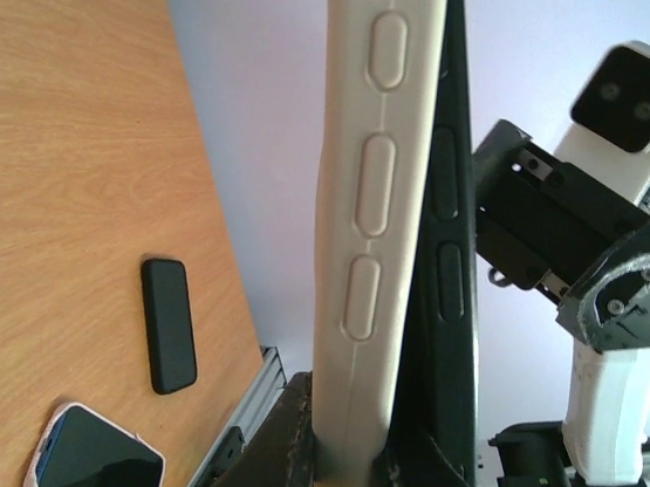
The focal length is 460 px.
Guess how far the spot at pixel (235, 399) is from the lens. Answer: 667 mm
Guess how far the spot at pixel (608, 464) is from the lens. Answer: 403 mm
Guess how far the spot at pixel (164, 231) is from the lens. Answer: 570 mm
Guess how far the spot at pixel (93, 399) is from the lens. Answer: 414 mm
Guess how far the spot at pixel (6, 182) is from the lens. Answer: 367 mm
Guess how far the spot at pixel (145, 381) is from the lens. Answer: 488 mm
